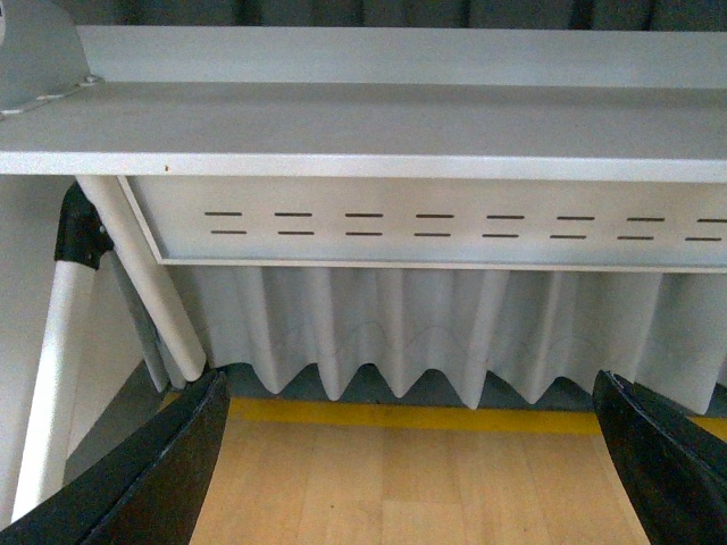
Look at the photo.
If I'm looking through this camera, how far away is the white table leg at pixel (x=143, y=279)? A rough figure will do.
Depth: 56 cm.
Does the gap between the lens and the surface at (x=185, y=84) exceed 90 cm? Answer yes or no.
No.
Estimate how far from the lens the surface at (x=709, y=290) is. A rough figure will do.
About 64 cm from the camera.
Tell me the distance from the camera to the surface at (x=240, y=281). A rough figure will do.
Around 68 cm.
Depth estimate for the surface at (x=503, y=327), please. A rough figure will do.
Somewhere near 77 cm.
